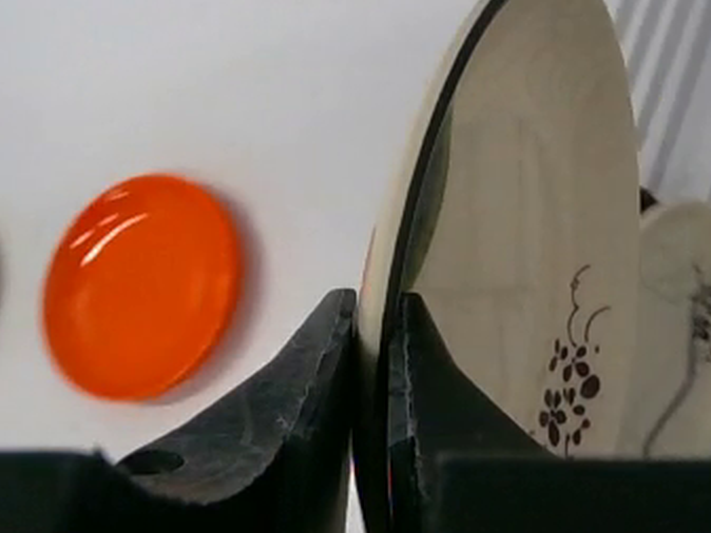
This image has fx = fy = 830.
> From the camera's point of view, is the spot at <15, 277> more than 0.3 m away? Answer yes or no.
Yes
